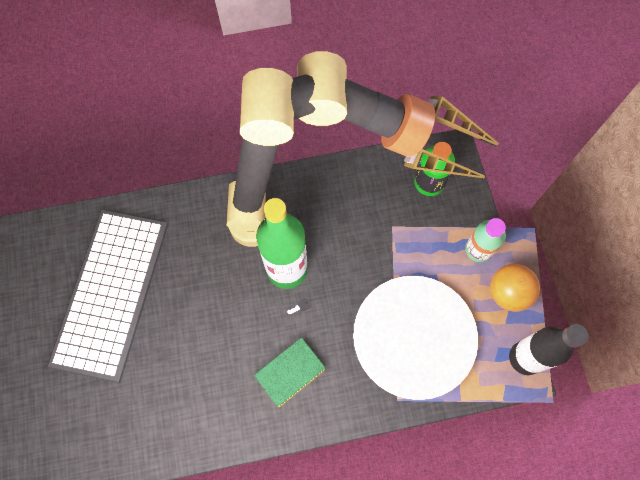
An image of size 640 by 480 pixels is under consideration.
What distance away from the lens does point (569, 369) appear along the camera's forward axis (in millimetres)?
1722

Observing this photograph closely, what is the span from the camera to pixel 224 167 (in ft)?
6.327

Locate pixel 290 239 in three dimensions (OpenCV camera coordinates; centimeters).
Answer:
(-4.4, -0.1, 92.6)

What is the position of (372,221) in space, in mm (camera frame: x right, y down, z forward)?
(99, -35, 1166)

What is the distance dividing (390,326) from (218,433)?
0.348m

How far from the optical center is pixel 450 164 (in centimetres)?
88.1

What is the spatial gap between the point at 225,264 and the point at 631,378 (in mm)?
1020

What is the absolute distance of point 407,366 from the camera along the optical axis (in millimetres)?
1074

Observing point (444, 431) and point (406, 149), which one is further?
point (444, 431)

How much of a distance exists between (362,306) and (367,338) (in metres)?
0.057

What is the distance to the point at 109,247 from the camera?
3.722 ft

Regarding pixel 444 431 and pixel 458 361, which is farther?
pixel 444 431

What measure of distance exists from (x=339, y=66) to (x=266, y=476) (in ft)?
3.974

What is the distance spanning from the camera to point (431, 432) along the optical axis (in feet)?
5.480

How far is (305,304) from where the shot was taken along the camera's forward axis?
1.112 meters

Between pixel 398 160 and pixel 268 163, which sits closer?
pixel 268 163

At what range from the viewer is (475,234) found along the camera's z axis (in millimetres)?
1071
